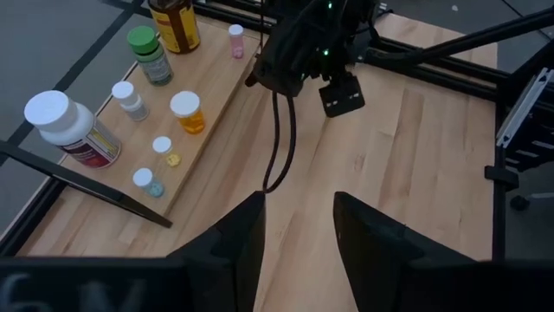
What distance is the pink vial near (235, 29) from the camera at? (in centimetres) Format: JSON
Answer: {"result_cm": 51.1}
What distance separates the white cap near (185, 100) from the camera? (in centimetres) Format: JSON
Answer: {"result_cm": 43.5}
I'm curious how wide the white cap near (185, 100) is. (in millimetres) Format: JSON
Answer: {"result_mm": 44}
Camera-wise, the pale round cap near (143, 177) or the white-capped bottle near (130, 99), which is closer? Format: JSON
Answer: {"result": "pale round cap"}
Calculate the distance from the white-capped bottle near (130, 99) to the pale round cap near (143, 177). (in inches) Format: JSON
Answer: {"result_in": 5.6}
